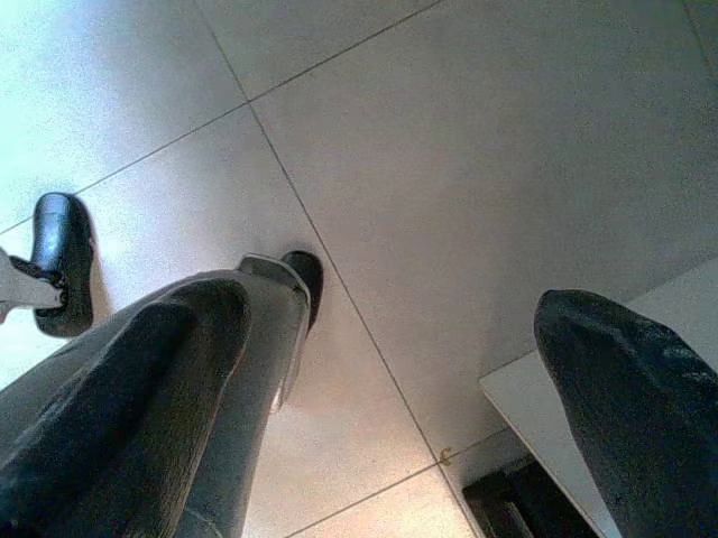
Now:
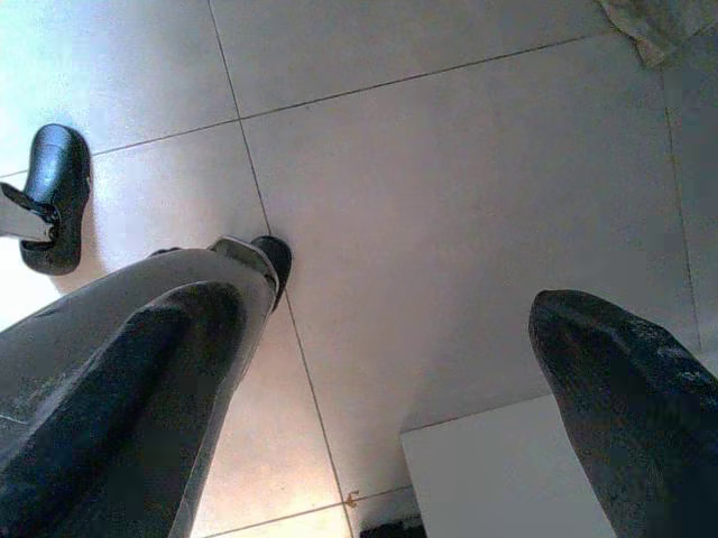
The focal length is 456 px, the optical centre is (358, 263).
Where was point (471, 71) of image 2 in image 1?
out of view
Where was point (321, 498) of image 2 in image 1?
[413, 463]
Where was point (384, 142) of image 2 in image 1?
[394, 89]
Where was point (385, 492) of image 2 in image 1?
[478, 442]
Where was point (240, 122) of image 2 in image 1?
[250, 105]
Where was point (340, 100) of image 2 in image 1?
[341, 58]
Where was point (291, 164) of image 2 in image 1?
[308, 133]
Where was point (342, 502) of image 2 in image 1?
[436, 462]
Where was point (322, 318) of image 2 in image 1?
[374, 280]
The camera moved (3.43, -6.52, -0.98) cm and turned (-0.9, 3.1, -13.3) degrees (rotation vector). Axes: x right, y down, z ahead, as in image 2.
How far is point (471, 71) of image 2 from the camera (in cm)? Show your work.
Match in image 1: out of view, so can't triangulate
Estimated depth ≈ 61.5 cm
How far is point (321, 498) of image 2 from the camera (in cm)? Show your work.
Match in image 1: (413, 463)
Lens distortion: small
Corrected for the turn = (413, 463) rotated by (0.9, -3.1, 13.3) degrees = (342, 458)
Disparity in y = 458 - 498 = -40 px
Pixels from centre = 458 - 263 = 195 px
Depth = (focal length × move down - pixels from centre × move ahead) / disparity = (456 × (-6.52) - 195 × (-0.98)) / (-40) = (-2973.12 - (-191.1)) / (-40) = -2782.02 / (-40) = 69.6 cm
